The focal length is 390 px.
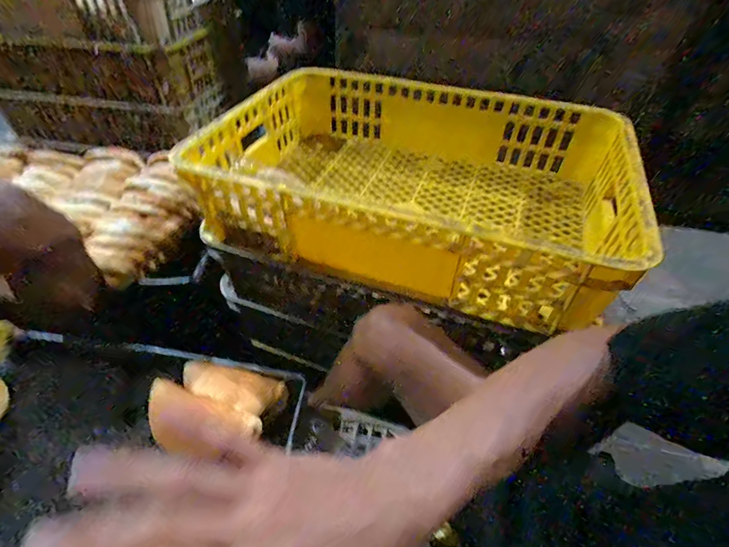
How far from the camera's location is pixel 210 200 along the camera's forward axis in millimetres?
564

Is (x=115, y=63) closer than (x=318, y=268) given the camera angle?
No

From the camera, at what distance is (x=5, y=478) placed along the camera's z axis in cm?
49.1

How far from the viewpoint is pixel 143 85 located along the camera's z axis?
98.2cm

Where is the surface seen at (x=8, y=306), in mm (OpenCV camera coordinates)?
(-526, 49, 574)

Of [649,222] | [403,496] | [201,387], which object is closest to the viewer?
[403,496]

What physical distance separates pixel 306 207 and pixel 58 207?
2.358 feet

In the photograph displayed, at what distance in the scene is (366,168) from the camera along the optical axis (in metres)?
0.791

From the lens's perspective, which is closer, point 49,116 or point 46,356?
point 46,356

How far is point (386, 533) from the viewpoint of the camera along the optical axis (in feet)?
0.695

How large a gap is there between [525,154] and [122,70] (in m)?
0.986

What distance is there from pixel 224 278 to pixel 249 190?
9.86 inches

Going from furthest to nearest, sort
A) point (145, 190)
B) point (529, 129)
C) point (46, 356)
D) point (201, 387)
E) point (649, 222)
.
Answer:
point (145, 190) → point (529, 129) → point (46, 356) → point (201, 387) → point (649, 222)

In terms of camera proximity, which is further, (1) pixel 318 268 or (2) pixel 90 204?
(2) pixel 90 204

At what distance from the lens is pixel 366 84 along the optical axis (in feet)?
2.594

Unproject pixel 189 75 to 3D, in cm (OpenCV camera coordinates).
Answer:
(-45.7, -51.9, 101.3)

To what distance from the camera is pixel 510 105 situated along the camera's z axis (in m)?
0.717

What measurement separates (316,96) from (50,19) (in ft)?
2.228

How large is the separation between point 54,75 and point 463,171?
3.532ft

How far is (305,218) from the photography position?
0.511 meters

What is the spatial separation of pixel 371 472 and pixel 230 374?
1.284 feet

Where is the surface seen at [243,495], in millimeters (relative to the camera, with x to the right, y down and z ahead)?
(-62, 114, 199)

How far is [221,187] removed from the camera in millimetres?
533
